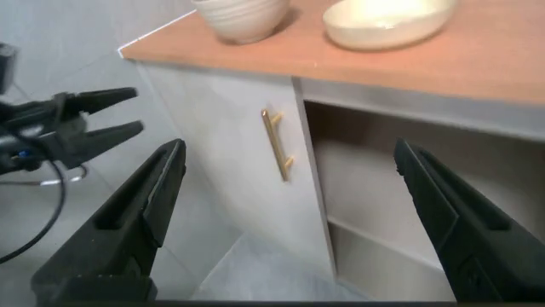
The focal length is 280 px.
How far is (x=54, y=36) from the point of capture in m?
0.515

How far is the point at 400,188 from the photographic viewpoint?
1.931ft

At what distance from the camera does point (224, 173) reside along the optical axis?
72.0 centimetres

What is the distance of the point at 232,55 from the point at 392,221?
42.2 cm

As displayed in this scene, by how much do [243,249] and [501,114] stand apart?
0.939m

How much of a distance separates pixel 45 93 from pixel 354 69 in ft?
1.873

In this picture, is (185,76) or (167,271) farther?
(167,271)

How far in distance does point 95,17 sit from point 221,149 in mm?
360

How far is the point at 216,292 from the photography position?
3.109 ft

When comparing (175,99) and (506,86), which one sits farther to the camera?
(175,99)

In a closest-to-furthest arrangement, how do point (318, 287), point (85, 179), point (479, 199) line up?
1. point (479, 199)
2. point (85, 179)
3. point (318, 287)

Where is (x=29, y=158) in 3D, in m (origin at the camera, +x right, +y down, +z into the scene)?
(-0.275, 0.008, 0.315)

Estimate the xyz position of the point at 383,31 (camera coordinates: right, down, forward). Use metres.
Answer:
(0.109, -0.117, 0.270)

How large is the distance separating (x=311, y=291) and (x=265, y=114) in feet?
2.231

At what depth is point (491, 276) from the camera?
2.65 inches

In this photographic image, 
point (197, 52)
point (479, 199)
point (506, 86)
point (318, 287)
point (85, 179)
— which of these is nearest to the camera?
point (479, 199)

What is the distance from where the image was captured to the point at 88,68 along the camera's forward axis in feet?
1.847

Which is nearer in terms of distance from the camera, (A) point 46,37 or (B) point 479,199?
(B) point 479,199

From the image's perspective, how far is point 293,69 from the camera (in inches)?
12.85

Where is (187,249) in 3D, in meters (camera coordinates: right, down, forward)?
(-0.270, 0.317, 0.901)

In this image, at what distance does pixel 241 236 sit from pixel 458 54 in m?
0.959

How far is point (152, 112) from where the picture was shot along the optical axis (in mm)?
673

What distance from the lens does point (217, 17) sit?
0.375 meters
